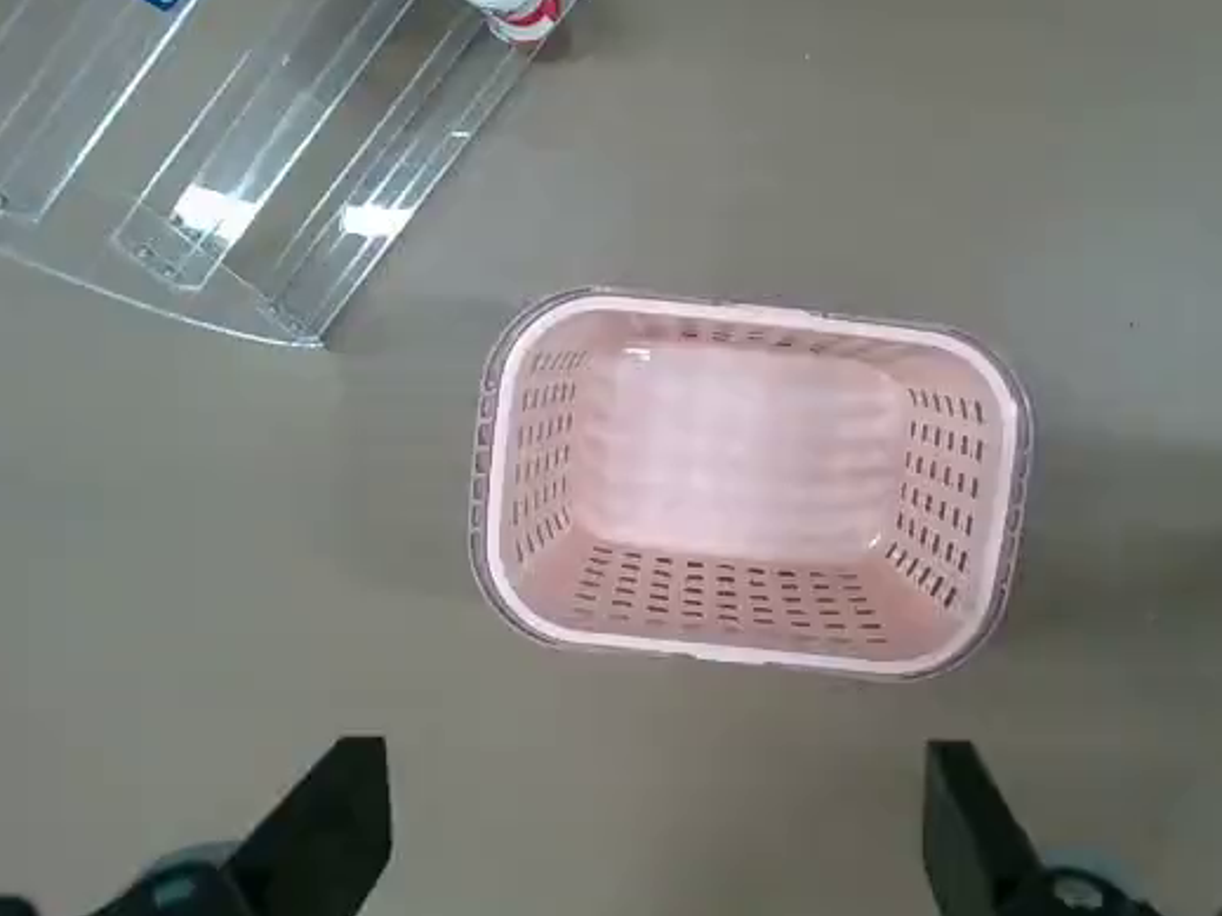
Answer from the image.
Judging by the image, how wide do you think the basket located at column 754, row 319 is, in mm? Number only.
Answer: 199
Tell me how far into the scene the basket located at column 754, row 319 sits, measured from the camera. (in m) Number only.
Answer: 0.492
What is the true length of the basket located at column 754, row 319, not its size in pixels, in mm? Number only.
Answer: 300
